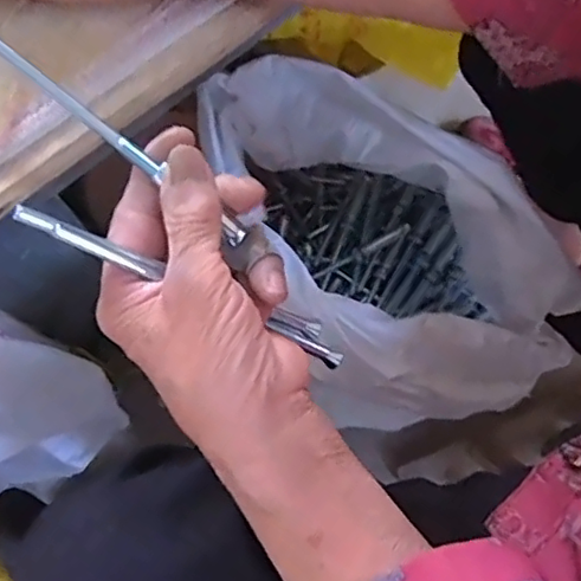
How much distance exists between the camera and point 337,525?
271mm

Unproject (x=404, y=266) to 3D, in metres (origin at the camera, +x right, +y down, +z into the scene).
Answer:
(0.109, -0.022, 0.666)

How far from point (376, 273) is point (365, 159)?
12.7 centimetres

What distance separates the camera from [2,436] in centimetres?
56.6

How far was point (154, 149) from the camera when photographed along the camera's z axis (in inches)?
11.89

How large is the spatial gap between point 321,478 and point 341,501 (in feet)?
0.04

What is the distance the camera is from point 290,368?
0.29m

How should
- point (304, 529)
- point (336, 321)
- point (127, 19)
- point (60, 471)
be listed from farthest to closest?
point (60, 471) → point (336, 321) → point (127, 19) → point (304, 529)

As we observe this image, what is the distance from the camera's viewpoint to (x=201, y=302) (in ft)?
0.87

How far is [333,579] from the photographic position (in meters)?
0.27

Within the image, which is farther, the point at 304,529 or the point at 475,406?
the point at 475,406

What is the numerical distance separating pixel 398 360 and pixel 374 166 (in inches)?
7.51

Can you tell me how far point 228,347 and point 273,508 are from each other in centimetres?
6.5

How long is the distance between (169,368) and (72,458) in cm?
46.4

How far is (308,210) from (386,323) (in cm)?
28.7

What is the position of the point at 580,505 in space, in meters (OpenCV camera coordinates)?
(0.160, 0.119, 0.382)

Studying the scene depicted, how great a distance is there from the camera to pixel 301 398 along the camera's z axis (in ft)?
0.94

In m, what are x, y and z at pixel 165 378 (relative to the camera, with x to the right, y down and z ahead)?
(-0.049, 0.034, 0.270)

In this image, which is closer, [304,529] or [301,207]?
[304,529]

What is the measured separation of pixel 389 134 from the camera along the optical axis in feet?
1.83

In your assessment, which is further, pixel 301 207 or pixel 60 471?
pixel 301 207

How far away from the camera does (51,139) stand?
0.32 m

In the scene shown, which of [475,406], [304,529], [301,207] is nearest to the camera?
[304,529]
